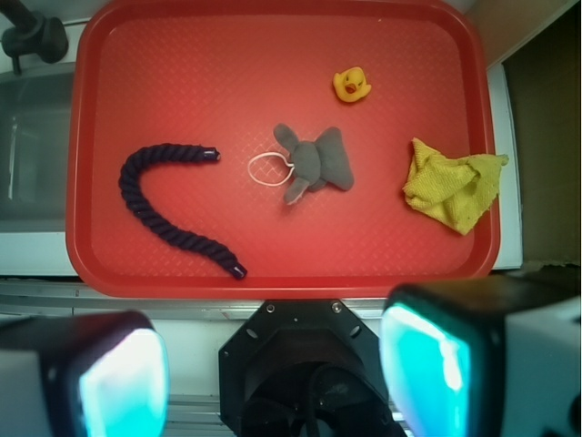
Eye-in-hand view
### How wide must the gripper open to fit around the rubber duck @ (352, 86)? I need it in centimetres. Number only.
3.3

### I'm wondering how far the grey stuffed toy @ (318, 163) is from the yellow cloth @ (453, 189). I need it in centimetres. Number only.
13.0

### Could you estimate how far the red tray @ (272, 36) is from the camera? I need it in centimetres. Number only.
29.3

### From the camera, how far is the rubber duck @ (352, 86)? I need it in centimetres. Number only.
28.6

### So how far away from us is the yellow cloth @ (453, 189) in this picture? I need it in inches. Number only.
10.8

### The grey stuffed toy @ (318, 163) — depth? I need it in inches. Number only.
10.7

